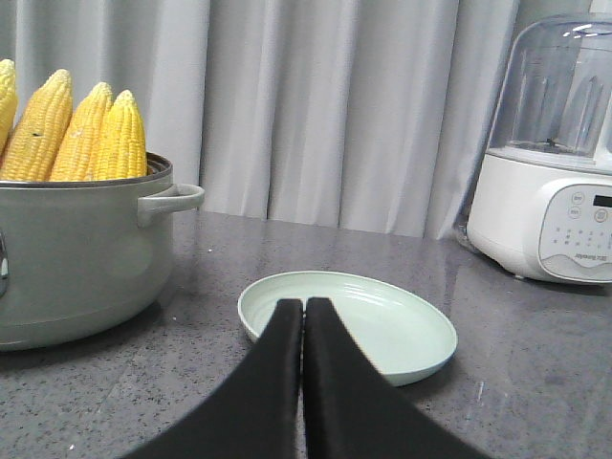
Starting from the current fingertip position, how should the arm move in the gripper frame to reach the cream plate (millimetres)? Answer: right: 95, down: 193, forward: 267
